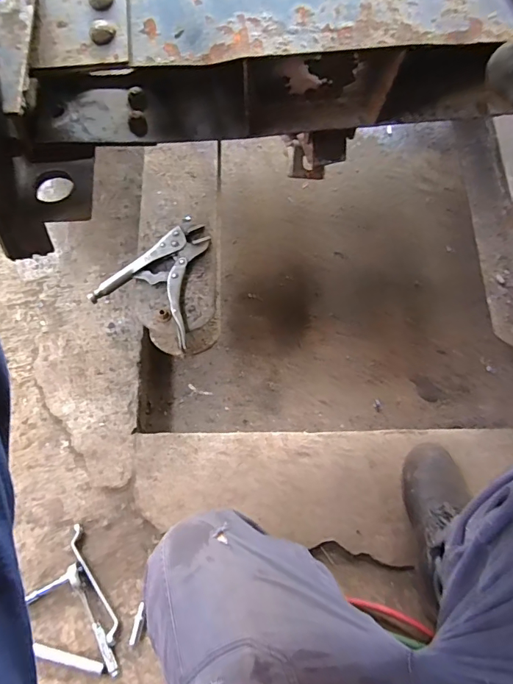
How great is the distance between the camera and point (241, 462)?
33.56 inches

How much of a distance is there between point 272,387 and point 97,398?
392mm

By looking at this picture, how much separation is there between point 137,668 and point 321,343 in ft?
2.448

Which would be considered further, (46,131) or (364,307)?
(364,307)

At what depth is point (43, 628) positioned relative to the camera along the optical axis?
0.784 meters

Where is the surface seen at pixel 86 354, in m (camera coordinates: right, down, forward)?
(-0.361, 0.026, 0.915)

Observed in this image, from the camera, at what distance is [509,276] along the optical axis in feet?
2.742

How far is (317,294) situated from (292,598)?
736 mm

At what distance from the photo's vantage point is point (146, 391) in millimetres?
1009

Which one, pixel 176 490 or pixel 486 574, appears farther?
pixel 176 490

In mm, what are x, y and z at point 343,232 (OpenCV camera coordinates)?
(235, -296, 1163)

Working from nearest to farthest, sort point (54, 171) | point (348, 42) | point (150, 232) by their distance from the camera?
point (348, 42) → point (54, 171) → point (150, 232)

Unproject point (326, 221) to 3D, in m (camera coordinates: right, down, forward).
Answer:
(0.189, -0.324, 1.161)

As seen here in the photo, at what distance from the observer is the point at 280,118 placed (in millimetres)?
325

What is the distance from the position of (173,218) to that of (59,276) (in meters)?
0.396

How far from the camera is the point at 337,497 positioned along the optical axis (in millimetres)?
840

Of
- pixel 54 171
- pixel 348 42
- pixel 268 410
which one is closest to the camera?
pixel 348 42

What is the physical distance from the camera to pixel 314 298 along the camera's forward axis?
109.7cm

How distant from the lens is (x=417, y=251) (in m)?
1.152

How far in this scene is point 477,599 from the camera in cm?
44.9

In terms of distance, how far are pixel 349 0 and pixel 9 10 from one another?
198mm

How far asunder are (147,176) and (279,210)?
0.483 metres
